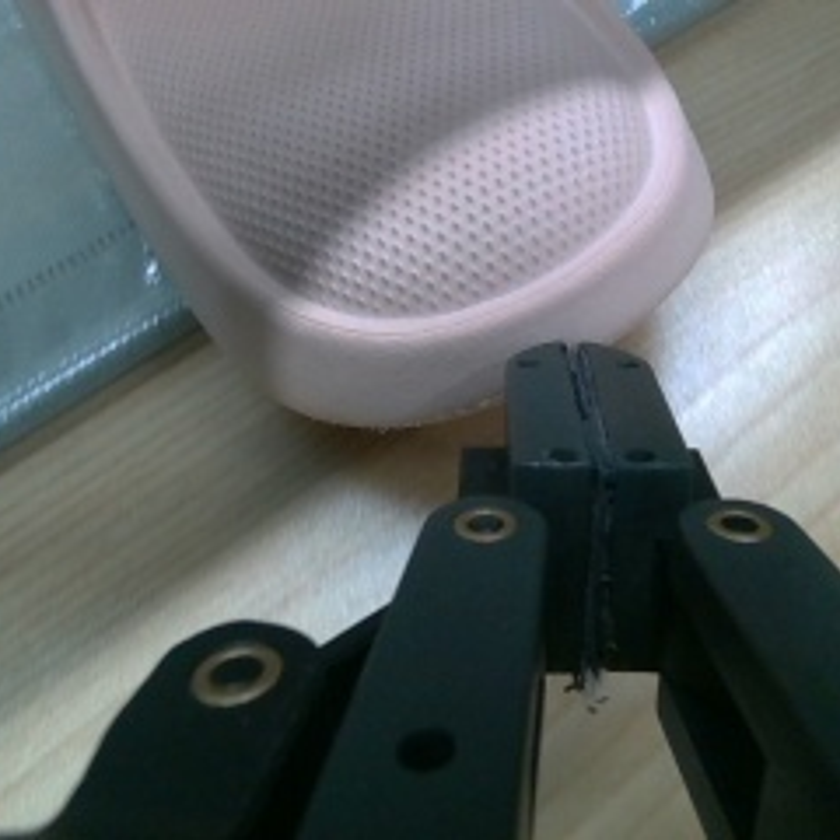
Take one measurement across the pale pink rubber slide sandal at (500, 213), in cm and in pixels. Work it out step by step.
True size: about 8.7 cm
Edges: (134, 213), (712, 213)
Size in the image = 712 - 134 = 578 px
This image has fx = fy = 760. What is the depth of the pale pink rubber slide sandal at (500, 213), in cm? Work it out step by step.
Depth = focal length * true size / size in the image = 760 * 8.7 / 578 = 11.4 cm
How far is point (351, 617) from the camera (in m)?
0.127
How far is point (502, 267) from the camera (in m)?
0.105
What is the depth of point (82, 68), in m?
0.122
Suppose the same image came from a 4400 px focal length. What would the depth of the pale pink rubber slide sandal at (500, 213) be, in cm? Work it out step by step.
Depth = focal length * true size / size in the image = 4400 * 8.7 / 578 = 66.2 cm
